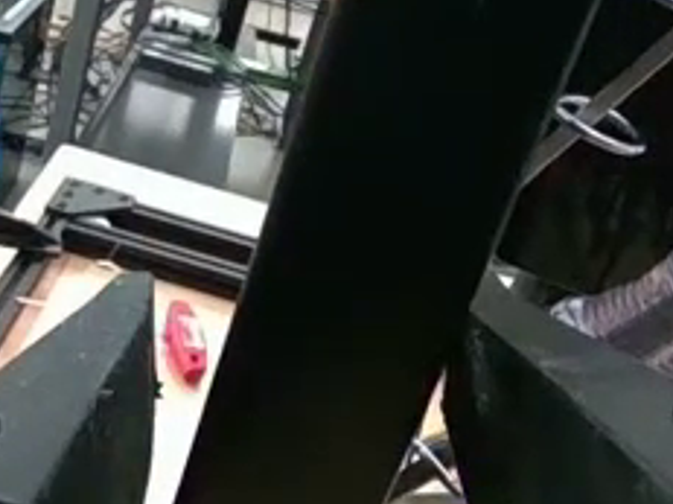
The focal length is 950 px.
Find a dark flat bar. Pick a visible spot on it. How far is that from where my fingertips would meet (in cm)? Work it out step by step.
Where the fingertips would meet: pixel (306, 322), depth ≈ 11.0 cm
Dark flat bar: pixel (447, 94), depth ≈ 8.2 cm
Forward = object depth − fingertip depth = 8.2 − 11.0 = -2.8 cm
Right of the fingertips ≈ 1.0 cm
Down from the fingertips ≈ -2.4 cm
Straight-line distance = √(forward² + right² + down²) = √((-2.8)² + 1.0² + (-2.4)²) = 3.8 cm
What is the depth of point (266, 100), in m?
2.90
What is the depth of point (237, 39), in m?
3.16
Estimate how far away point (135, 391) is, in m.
0.09
